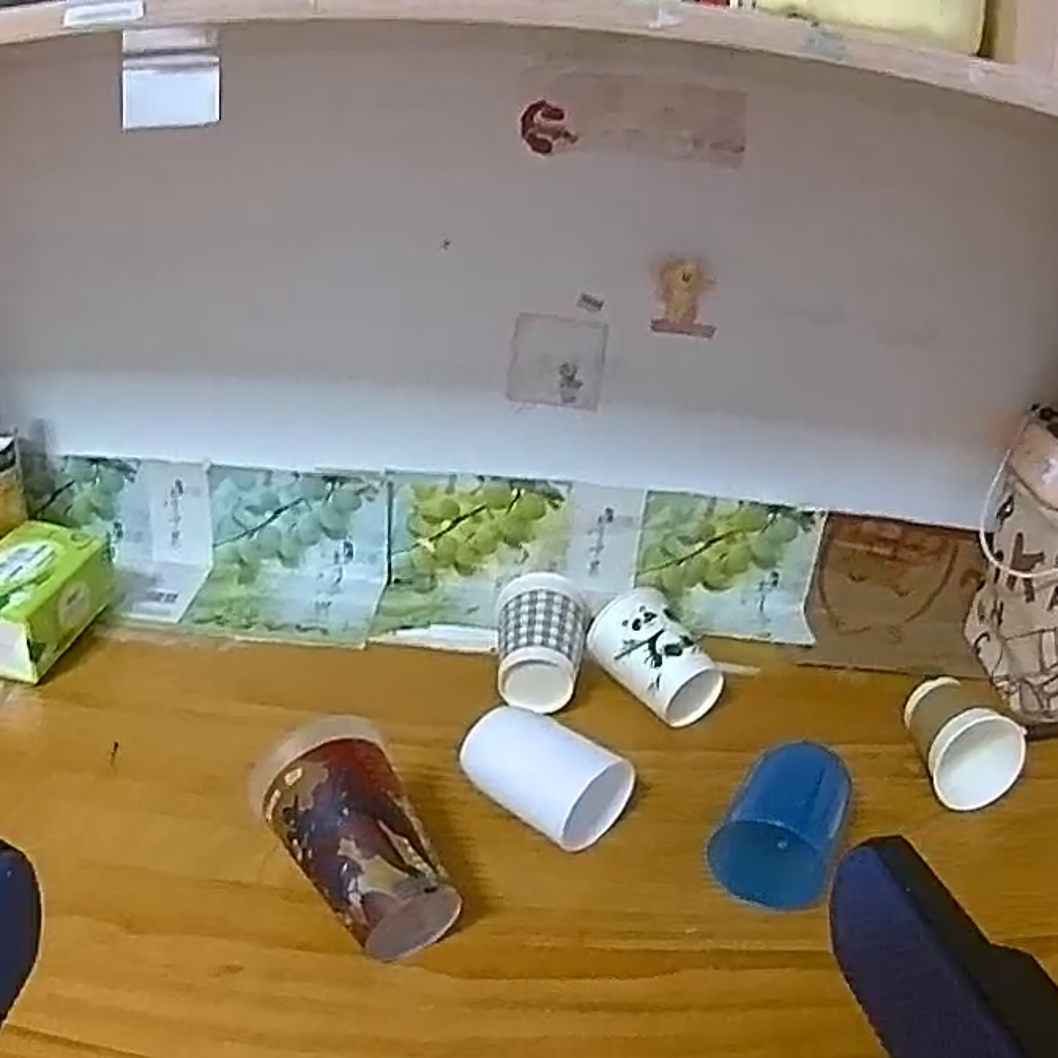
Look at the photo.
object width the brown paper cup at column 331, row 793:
6 cm
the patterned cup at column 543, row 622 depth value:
66 cm
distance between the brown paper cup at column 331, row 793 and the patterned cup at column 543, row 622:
24 cm
